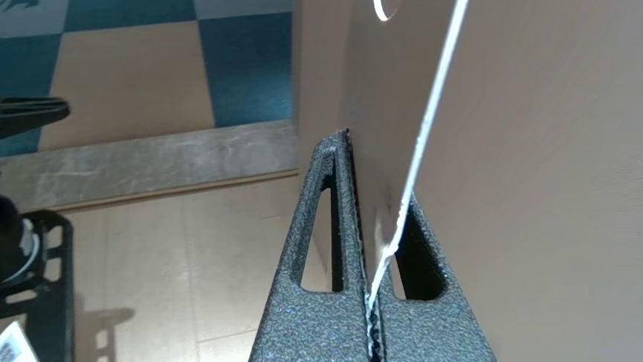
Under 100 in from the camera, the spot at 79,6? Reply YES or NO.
YES

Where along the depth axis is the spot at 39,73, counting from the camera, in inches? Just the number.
63.9

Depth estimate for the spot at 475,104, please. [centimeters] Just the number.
44.1

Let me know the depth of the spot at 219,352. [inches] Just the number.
40.4

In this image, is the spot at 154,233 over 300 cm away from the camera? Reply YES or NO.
NO

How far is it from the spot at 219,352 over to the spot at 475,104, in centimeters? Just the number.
81.7

